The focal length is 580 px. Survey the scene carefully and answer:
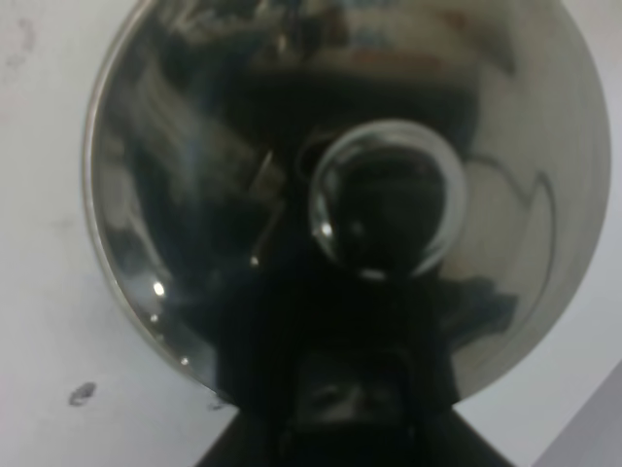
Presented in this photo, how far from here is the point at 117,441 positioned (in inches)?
10.11

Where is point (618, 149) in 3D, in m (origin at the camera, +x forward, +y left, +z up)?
(0.277, -0.145, 0.041)

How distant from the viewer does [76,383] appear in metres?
0.231

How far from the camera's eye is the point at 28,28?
0.159m

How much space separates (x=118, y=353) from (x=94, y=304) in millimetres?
27

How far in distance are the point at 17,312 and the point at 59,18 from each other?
0.101 metres

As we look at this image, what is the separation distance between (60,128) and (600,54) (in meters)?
0.209

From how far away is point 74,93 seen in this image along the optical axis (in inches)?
6.76

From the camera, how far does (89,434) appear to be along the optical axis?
9.77 inches

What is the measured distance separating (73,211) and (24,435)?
0.104 metres

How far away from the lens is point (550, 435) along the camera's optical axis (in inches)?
16.96

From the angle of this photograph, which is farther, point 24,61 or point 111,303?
point 111,303

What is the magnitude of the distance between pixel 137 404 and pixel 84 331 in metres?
0.048

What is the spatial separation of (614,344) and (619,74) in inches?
8.22

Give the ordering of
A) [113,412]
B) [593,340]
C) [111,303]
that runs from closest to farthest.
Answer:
[111,303], [113,412], [593,340]

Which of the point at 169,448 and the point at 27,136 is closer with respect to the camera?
the point at 27,136

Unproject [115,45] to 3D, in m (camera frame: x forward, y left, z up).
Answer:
(0.168, 0.055, 0.054)

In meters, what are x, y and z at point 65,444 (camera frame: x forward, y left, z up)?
(0.246, 0.101, -0.086)

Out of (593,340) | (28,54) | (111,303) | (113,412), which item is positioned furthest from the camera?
(593,340)

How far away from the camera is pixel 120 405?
246mm

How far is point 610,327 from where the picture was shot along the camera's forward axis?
37.7 centimetres

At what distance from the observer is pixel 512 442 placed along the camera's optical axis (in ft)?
1.356
